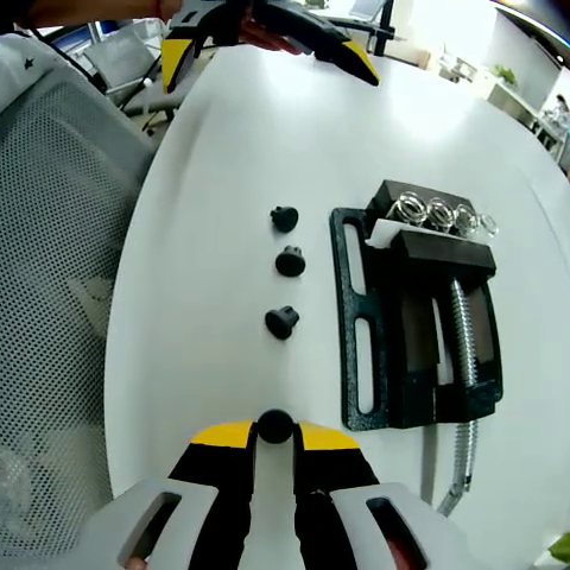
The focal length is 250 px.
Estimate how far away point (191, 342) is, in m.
0.15
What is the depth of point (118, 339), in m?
0.15
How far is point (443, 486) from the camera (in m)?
0.11
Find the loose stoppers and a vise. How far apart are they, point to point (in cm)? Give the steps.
Loose stoppers: pixel (290, 261), depth ≈ 15.3 cm
Vise: pixel (418, 310), depth ≈ 12.8 cm
Difference across the image ≈ 7.9 cm
Depth difference = 15.3 − 12.8 = 2.5 cm
Distance = √(difference across the image² + depth difference²) = √(7.9² + 2.5²) = 8.3 cm
